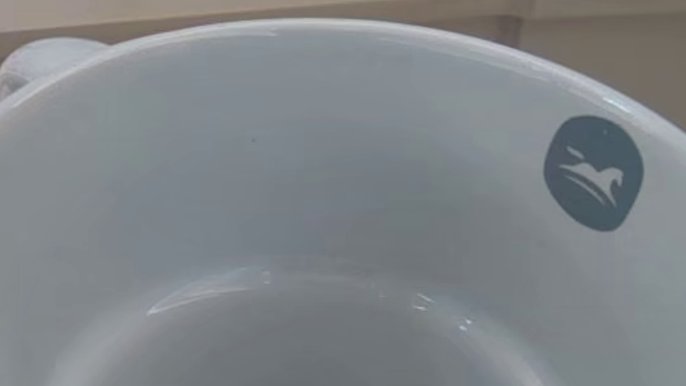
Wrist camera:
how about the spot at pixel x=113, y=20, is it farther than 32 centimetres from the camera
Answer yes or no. yes
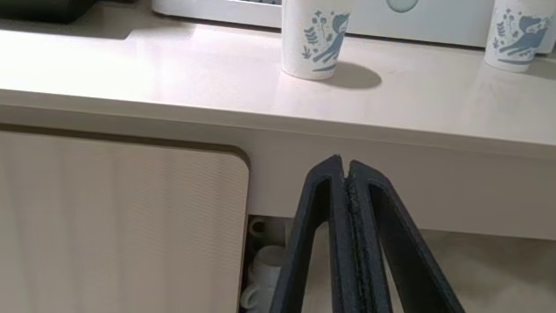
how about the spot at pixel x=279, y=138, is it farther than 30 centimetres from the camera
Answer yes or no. yes
